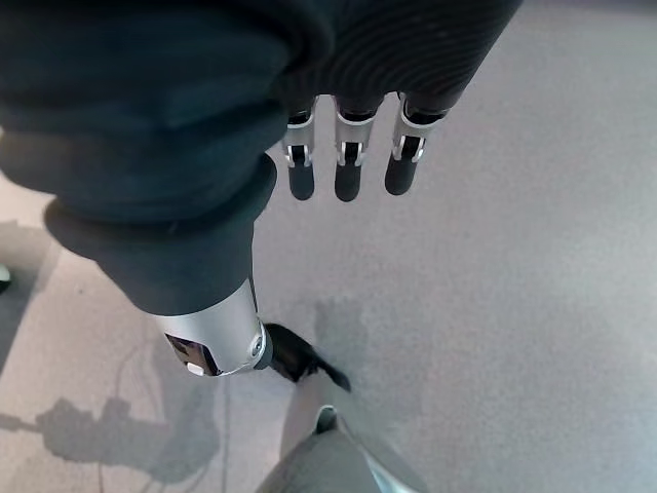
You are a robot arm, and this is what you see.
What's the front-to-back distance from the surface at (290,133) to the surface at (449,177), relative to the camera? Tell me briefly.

The surface at (449,177) is farther by 51.9 centimetres.

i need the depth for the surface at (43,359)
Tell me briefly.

60.1 centimetres.

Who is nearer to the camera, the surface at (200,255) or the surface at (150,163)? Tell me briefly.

Looks like the surface at (150,163).

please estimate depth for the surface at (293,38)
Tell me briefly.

The depth is 6.6 centimetres.

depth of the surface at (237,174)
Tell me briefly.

About 8.1 centimetres.

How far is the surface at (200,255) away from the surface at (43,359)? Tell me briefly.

Around 71.7 centimetres, point to point.

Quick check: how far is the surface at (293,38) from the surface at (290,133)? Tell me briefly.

8.5 centimetres or so.

